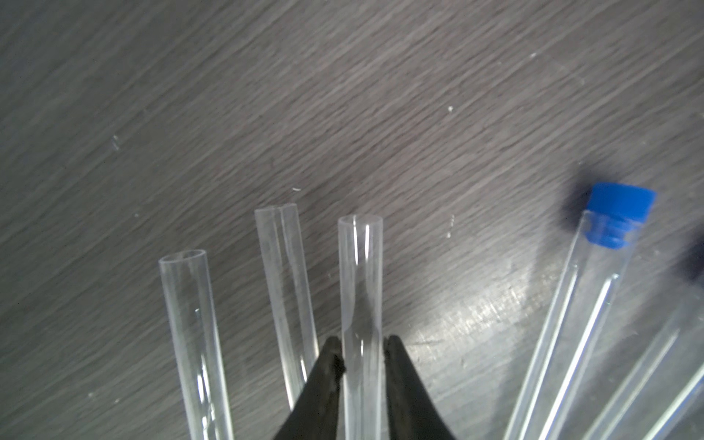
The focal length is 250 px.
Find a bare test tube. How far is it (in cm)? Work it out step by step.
Location: (365, 318)
Opposite edges: (341, 327), (381, 327)
Size in the image = 381 - 341 = 40 px
True size ≈ 1.6 cm
Distance = focal length * true size / size in the image = 250 * 1.6 / 40 = 10.0 cm
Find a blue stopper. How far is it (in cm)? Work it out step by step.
Location: (622, 204)
Opposite edges: (608, 247), (625, 185)
Size in the image = sqrt((625 - 608)^2 + (247 - 185)^2) = 64 px
True size ≈ 2.1 cm
Distance = focal length * true size / size in the image = 250 * 2.1 / 64 = 8.2 cm
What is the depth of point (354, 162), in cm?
9.7
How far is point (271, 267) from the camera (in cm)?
10.3
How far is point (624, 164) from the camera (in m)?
0.092
